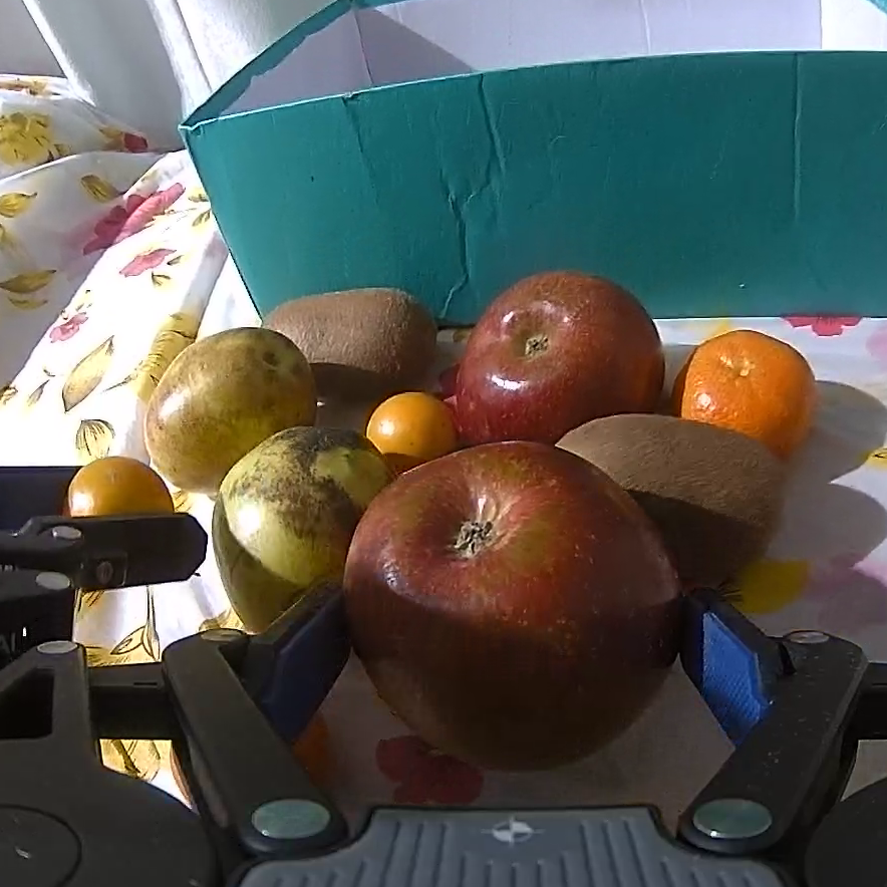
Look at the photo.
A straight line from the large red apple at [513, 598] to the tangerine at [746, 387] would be 125mm long.
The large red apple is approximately 57mm in width.
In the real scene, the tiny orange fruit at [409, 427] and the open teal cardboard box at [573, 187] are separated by 100mm, point to point.
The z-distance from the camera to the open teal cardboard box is 251mm.
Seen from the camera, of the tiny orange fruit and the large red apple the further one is the tiny orange fruit.
